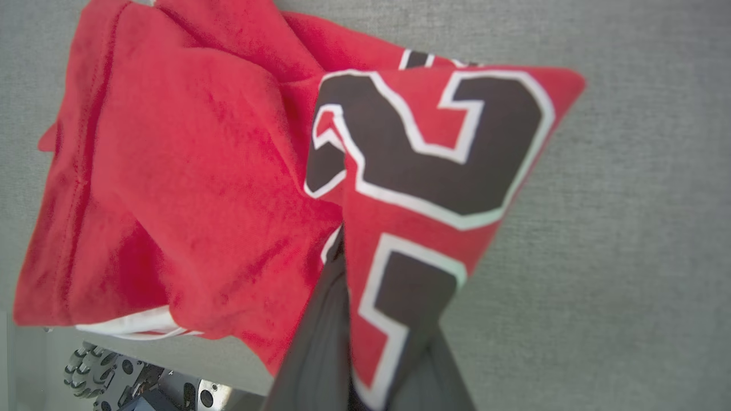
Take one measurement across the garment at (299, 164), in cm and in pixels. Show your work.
Real size: about 16.4 cm
Edges: (257, 354), (331, 23)
Size in the image = sqrt((331 - 257)^2 + (354 - 23)^2) = 339 px
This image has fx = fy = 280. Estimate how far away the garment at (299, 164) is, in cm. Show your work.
Depth = focal length * real size / size in the image = 280 * 16.4 / 339 = 13.5 cm
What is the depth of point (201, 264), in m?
0.133
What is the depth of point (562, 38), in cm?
11.2
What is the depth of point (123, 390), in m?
0.442
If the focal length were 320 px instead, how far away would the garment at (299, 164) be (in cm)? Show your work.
Depth = focal length * real size / size in the image = 320 * 16.4 / 339 = 15.5 cm
